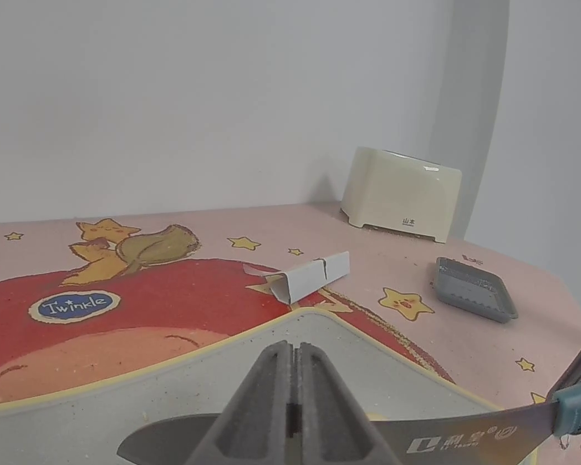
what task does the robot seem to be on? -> Handling a knife over a board
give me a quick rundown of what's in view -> A table with a cartoon star-patterned cover stands against a plain pale wall. On it are a cream toaster, a shallow grey tray, a folded white card and a large pale board with a cream edge. A broad knife blade crosses the bottom of the view, with the dark gripper fingers in front of it.
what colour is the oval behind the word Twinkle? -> The oval is dark blue.
Measure the cream toaster at column 400, row 192 to the dark shallow tray at column 472, row 291, straight line. Tell me briefly. -> Around 10.3 inches.
Is the separation between the cream toaster at column 400, row 192 and the camera under 10 inches? Answer yes or no. -> No
